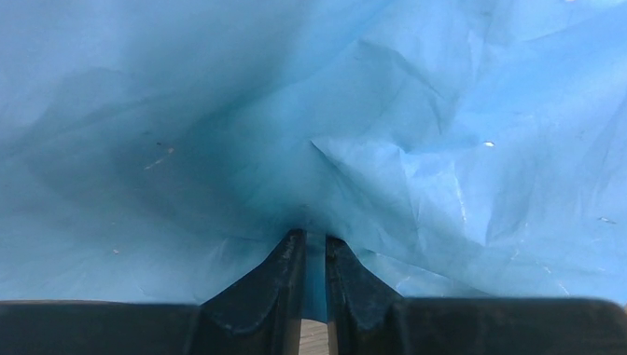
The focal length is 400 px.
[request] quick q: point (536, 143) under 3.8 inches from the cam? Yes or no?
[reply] no
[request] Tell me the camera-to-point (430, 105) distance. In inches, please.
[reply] about 5.8 inches
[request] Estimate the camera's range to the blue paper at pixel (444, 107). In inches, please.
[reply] about 5.9 inches
